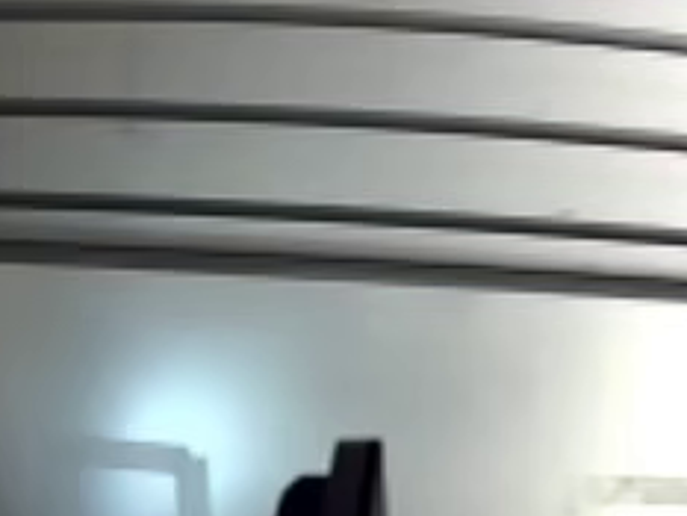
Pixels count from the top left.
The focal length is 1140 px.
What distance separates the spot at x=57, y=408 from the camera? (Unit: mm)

About 608 millimeters from the camera.

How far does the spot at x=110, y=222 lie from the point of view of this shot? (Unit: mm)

Looks like 579 millimeters.

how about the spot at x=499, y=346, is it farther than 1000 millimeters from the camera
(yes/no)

No

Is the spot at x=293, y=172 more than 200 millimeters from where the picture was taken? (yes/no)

Yes

